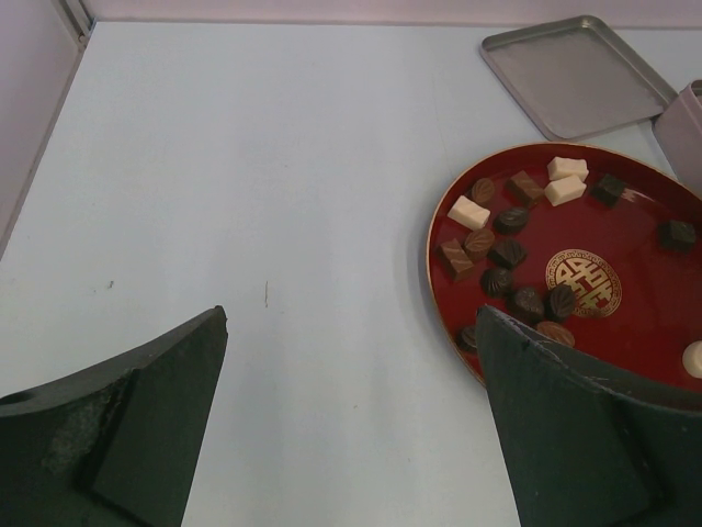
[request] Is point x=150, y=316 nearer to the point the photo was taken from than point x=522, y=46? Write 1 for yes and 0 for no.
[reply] 1
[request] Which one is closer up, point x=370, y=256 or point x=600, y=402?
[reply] Point x=600, y=402.
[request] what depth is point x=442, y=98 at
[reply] 20.0 in.
